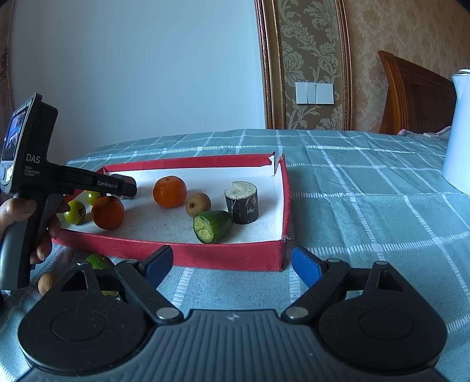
Judging from the image, how far is the small brown fruit seen at (198, 203) from the green fruit seen at (77, 212)?
17 cm
I need the width of the dark sugarcane stub seen at (242, 199).
3 cm
Length of the straight line joining the dark sugarcane stub seen at (242, 199) and the cloth seen at (371, 198)?
18 cm
